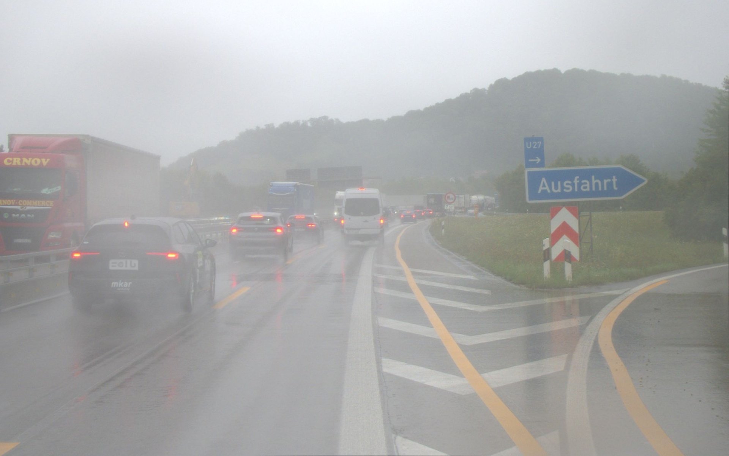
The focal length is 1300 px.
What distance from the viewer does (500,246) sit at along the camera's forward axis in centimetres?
2870

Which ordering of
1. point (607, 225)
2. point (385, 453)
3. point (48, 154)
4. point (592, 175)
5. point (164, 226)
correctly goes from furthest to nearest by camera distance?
point (48, 154), point (592, 175), point (607, 225), point (164, 226), point (385, 453)

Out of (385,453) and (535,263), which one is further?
(535,263)

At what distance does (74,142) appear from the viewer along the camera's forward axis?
137ft

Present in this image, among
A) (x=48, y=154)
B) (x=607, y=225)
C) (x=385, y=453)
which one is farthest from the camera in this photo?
(x=48, y=154)

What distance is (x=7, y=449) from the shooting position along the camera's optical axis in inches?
326

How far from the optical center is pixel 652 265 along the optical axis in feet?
92.5

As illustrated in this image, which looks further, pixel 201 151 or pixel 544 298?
pixel 544 298

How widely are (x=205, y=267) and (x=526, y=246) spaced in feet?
36.0

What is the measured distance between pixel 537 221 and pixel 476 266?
168 cm

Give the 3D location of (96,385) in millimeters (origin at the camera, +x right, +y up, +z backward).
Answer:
(-3609, -2182, -17650)

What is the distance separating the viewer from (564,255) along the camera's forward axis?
28518mm

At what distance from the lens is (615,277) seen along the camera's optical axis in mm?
28220

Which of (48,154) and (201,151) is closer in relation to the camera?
(201,151)

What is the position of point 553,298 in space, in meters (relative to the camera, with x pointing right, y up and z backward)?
(4.19, -1.63, -28.51)

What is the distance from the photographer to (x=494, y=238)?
28713mm

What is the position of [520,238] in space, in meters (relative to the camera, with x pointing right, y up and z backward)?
(3.50, -0.33, -28.70)

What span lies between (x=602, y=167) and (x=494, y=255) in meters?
9.18

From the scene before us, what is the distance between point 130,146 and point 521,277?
43.1 feet

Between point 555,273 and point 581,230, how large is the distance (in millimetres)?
1088

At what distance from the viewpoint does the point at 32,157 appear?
40.7 m

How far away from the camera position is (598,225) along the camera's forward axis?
28.4 meters

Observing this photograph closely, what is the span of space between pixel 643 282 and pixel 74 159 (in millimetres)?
19734
